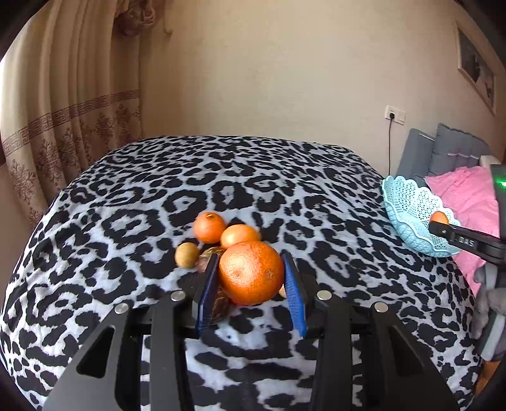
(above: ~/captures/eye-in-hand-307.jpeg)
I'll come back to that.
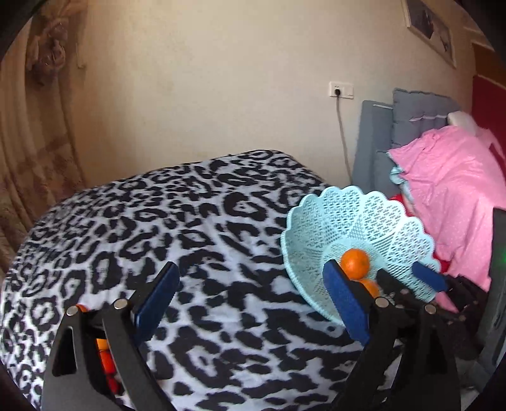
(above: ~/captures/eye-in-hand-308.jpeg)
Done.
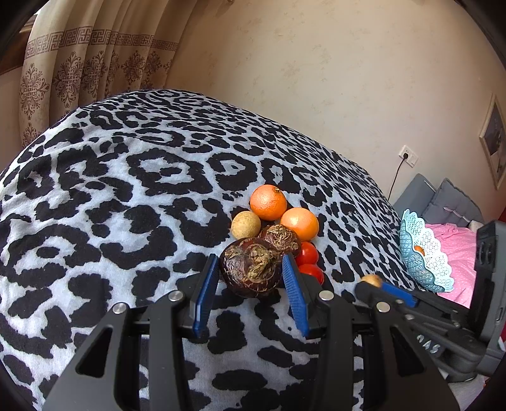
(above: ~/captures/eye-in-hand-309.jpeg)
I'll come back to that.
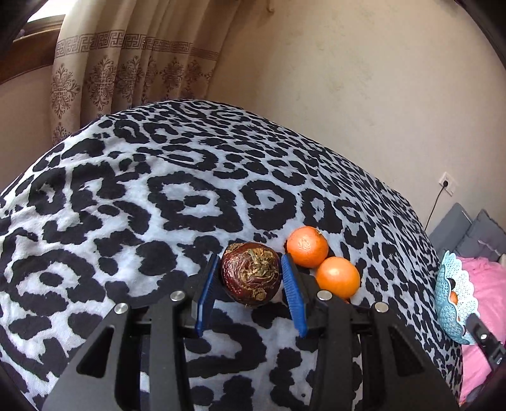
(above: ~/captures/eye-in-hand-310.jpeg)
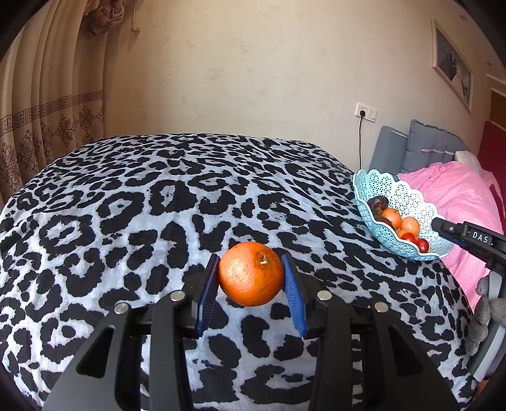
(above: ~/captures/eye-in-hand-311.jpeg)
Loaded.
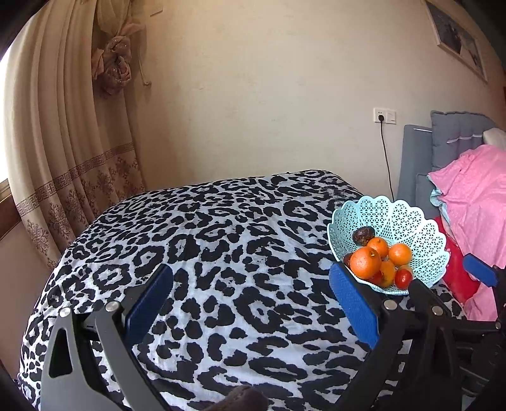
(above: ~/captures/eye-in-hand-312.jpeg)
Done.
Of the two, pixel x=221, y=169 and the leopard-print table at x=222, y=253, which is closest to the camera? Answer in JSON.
{"result": "leopard-print table at x=222, y=253"}

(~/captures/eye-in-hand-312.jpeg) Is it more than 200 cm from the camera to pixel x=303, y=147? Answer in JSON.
{"result": false}

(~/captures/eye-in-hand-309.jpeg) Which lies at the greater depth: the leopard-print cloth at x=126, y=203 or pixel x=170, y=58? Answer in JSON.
{"result": "pixel x=170, y=58"}

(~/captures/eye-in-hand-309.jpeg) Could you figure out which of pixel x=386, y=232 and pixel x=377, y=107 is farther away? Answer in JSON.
{"result": "pixel x=377, y=107"}

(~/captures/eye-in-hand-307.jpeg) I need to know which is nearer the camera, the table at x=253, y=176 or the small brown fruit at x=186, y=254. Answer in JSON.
{"result": "small brown fruit"}

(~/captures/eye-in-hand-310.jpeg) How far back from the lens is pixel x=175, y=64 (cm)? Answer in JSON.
{"result_cm": 55.9}

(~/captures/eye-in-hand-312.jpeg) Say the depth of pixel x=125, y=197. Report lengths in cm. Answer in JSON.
{"result_cm": 105.9}

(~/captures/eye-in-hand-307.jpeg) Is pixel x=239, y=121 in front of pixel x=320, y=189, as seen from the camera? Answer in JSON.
{"result": false}

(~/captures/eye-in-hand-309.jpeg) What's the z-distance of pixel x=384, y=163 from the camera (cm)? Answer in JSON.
{"result_cm": 102.0}

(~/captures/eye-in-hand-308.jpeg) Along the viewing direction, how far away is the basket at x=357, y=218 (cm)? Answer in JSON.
{"result_cm": 27.4}

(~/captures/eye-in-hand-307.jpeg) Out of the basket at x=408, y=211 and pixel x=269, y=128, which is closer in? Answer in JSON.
{"result": "basket at x=408, y=211"}

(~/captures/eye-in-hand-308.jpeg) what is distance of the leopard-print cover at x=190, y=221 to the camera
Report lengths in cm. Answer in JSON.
{"result_cm": 30.6}

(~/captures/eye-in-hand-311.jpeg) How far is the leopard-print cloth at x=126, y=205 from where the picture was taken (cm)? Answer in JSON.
{"result_cm": 21.8}

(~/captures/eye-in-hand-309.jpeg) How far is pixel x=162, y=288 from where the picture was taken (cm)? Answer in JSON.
{"result_cm": 11.6}

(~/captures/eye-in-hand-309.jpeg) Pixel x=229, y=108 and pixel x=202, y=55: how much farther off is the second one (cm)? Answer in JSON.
{"result_cm": 33.7}

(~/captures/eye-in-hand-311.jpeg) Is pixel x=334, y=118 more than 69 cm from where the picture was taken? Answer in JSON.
{"result": true}

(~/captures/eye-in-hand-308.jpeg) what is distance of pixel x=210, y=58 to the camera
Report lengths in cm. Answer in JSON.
{"result_cm": 69.1}

